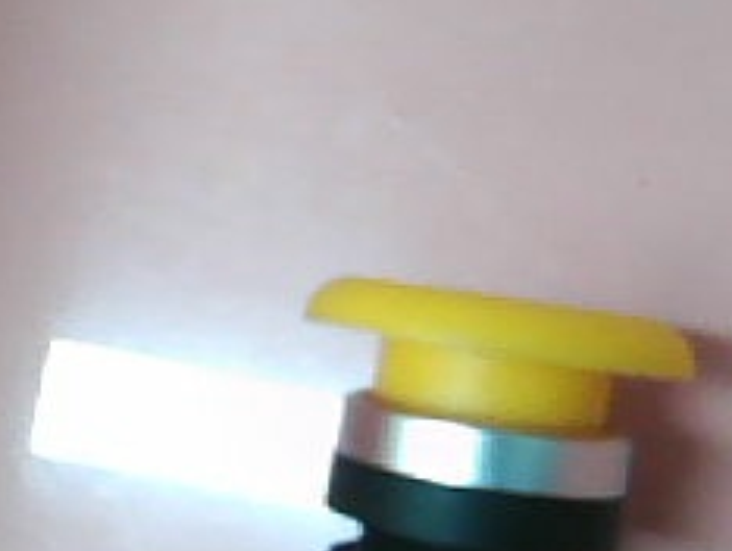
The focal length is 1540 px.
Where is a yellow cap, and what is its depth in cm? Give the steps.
Location: (483, 358)
Edge pixels: (486, 425), (506, 298)
Span in the image = sqrt((506 - 486)**2 + (425 - 298)**2) = 129 px
Real span ~ 1.3 cm
Depth = focal length * real span / span in the image = 1540 * 1.3 / 129 = 15.5 cm
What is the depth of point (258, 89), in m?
0.186
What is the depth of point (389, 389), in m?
0.154
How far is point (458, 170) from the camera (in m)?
0.182
